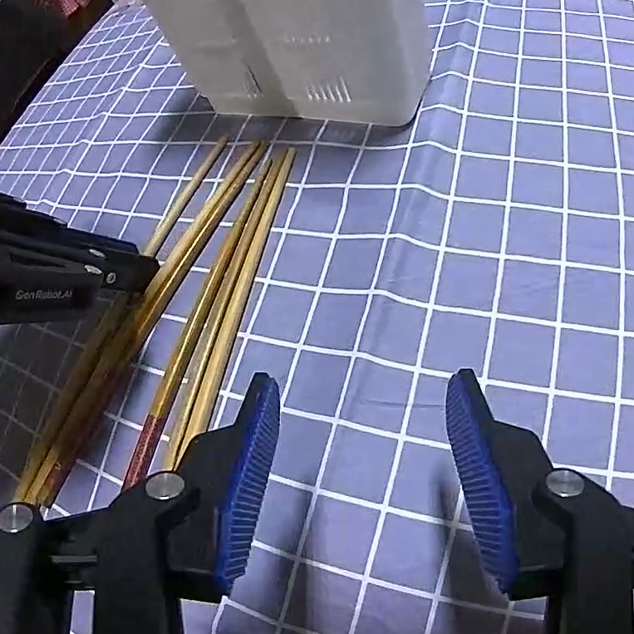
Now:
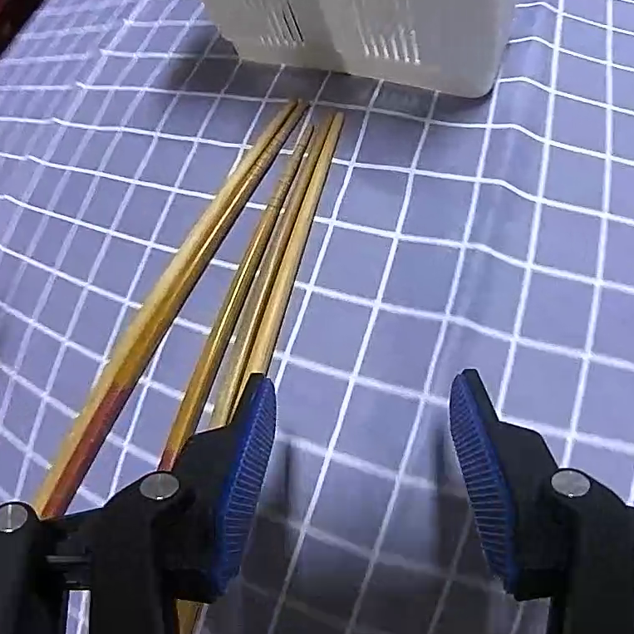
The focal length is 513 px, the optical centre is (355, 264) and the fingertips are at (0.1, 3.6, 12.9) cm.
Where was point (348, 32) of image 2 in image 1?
[293, 81]
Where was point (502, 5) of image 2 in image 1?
[406, 45]
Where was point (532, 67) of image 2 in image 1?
[448, 96]
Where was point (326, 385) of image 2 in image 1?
[279, 354]
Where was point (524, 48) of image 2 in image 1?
[443, 81]
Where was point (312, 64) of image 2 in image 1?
[272, 112]
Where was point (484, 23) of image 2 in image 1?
[393, 61]
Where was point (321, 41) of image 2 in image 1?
[275, 91]
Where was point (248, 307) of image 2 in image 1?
[218, 299]
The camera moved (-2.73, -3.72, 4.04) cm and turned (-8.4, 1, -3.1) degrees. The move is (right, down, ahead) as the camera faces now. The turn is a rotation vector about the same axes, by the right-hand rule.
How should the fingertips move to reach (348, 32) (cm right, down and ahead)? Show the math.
Match in image 1: (293, 81)
Lens distortion: noticeable, but triangulation still works here
Corrected for the turn = (293, 81) rotated by (8.4, -1, 3.1) degrees = (292, -13)
Disparity in x = 292 − 348 = -56 px
Pixels from centre = 292 − 355 = -63 px
Depth = (focal length × move right − pixels from centre × move ahead) / disparity = (513 × (-2.73) − (-63) × 4.04) / (-56) = (-1400.49 − (-254.52)) / (-56) = -1145.97 / (-56) = 20.5 cm
Right of the camera ≈ -0.3 cm
Down from the camera ≈ -9.9 cm
From the fingertips = (right, down, depth) − fingertips = (-0.3, -9.9, 20.5) − (0.1, 3.6, 12.9) = (-0.4, -13.5, 7.6) cm
Between the fingers? no
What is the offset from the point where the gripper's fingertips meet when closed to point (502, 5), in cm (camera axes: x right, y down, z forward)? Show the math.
Match in image 1: (406, 45)
Lens distortion: too large to triangulate
Estimated depth ≈ 17.0 cm
Right of the camera ≈ 5.5 cm
Down from the camera ≈ -9.8 cm
From the fingertips = (right, down, depth) − fingertips = (5.5, -9.8, 17.0) − (0.1, 3.6, 12.9) = (5.4, -13.4, 4.1) cm
Between the fingers? no
